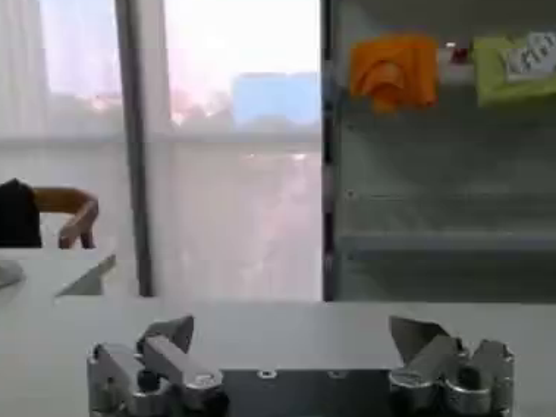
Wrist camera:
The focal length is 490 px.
Relative to the camera, is the surface at (x=314, y=295) nearer than the surface at (x=493, y=265)? (Y/N)
N

Report the depth value at the surface at (x=72, y=143). [m] A rough figure will do.
1.8

If you measured from the camera, would the surface at (x=313, y=361) or the surface at (x=163, y=225) be closer?
surface at (x=313, y=361)

For the log: distance between the surface at (x=194, y=162) and the surface at (x=430, y=128)? [m] A rough figure will do.
0.8

Checking: how far is the surface at (x=72, y=143) from the surface at (x=493, y=265)? [m] A rough figure will do.
1.5

I'm trying to tell which is farther from the camera, the surface at (x=430, y=128) or the surface at (x=194, y=162).
surface at (x=194, y=162)

